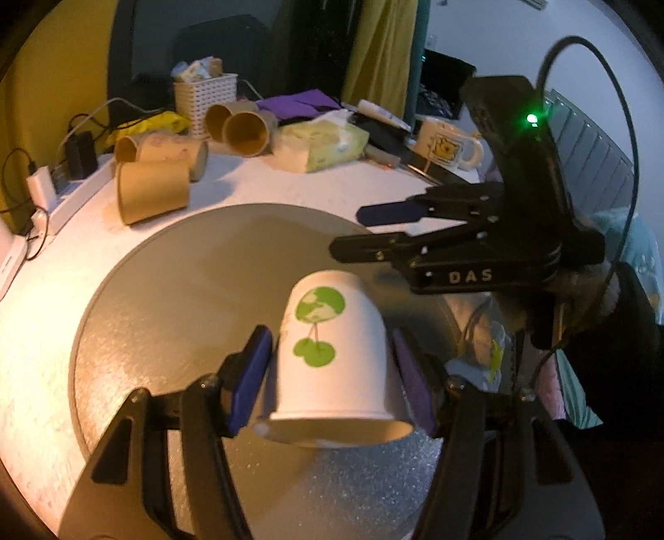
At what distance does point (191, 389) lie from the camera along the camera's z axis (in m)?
0.070

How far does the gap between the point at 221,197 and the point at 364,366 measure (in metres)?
0.250

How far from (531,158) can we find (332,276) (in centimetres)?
11.7

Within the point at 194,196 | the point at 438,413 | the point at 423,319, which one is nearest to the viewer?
the point at 438,413

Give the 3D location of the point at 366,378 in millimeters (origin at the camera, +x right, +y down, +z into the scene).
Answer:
(14, 42, 92)

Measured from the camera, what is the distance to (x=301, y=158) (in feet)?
1.017

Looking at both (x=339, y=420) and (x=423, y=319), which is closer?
(x=339, y=420)

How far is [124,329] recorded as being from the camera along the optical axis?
0.458 ft

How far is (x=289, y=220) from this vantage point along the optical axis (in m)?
0.249

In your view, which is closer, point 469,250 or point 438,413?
point 438,413

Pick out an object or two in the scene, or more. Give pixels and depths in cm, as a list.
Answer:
- mug (448, 143): 38.5 cm
- white paper cup (332, 357): 9.8 cm
- round grey mat (186, 290): 17.5 cm

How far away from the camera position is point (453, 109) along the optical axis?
1335mm

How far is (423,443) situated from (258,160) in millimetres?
378

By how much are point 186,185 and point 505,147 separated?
0.263 m

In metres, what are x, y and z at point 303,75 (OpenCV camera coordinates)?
(-0.114, -0.811, 0.839)

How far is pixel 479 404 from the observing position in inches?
2.46

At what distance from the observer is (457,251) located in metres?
0.110

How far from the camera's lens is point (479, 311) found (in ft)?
0.683
